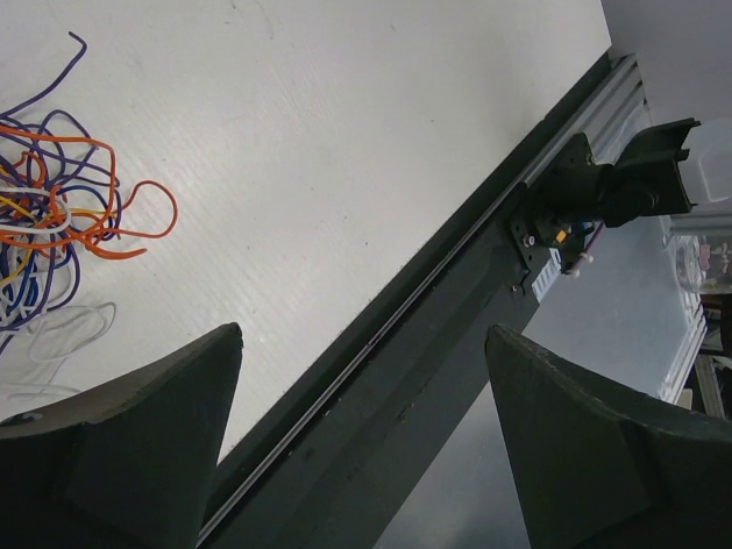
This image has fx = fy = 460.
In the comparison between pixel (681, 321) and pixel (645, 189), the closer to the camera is pixel (645, 189).
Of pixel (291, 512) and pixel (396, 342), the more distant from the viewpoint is pixel (396, 342).
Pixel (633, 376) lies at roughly 28 inches from the camera.
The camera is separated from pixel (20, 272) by 9 inches.
